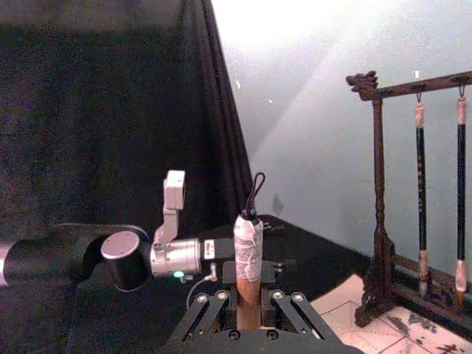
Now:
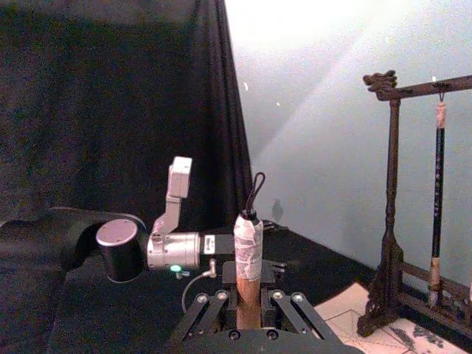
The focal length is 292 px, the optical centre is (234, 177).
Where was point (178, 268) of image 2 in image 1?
[181, 274]
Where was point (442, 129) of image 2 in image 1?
[421, 129]
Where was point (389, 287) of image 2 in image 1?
[382, 279]
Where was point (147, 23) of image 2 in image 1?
[135, 29]
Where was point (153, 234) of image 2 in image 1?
[155, 244]
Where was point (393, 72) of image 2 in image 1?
[374, 73]
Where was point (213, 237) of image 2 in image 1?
[212, 241]
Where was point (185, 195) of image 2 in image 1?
[181, 207]
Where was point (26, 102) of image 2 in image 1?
[24, 117]
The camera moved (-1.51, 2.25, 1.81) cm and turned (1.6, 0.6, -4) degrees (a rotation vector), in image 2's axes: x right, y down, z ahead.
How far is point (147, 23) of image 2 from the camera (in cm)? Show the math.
Match in image 1: (135, 29)
Lens distortion: small
Without the rotation = (135, 29) rotated by (-1.6, -0.6, 4) degrees = (143, 32)
Disparity in y = 32 - 23 = 9 px, too small to triangulate
Estimated depth: about 92.4 cm
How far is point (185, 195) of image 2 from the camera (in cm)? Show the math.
Match in image 1: (181, 207)
Lens distortion: small
Without the rotation = (181, 207) rotated by (-1.6, -0.6, 4) degrees = (175, 211)
Disparity in y = 211 - 195 = 16 px
Pixels from centre = 211 - 177 = 34 px
Depth = (focal length * move down - pixels from centre * move ahead) / disparity = (292 * 2.25 - 34 * 1.81) / 16 = (657 - 61.54) / 16 = 595.46 / 16 = 37.2 cm
